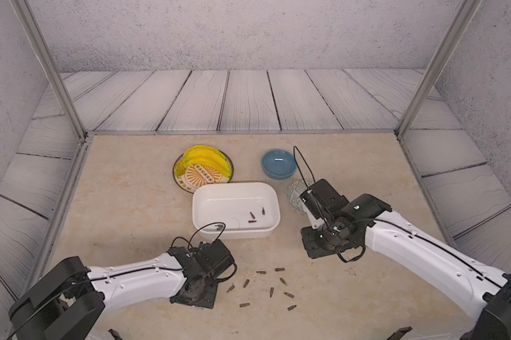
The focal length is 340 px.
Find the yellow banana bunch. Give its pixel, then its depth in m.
(199, 154), 1.093 m
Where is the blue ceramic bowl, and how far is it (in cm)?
(278, 165), 111.3 cm
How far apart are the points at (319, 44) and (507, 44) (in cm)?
44.4
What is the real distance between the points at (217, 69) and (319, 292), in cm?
71.1
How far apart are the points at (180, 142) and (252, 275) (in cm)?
53.9
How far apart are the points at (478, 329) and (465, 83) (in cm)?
75.7
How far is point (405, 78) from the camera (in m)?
1.10
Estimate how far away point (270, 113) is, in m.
1.21
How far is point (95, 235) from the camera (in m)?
0.97
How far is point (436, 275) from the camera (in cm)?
47.6
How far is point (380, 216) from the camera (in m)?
0.56
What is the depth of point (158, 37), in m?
1.00
